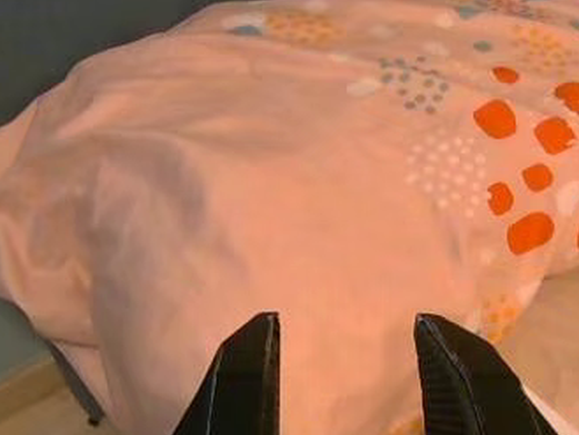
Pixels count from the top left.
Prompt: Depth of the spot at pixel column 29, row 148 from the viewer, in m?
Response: 0.522

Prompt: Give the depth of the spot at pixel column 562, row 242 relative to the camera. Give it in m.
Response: 0.491

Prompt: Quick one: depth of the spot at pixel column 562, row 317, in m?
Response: 0.533

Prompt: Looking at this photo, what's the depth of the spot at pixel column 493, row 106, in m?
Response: 0.499

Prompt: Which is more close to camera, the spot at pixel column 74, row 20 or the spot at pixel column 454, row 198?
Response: spot at pixel column 454, row 198

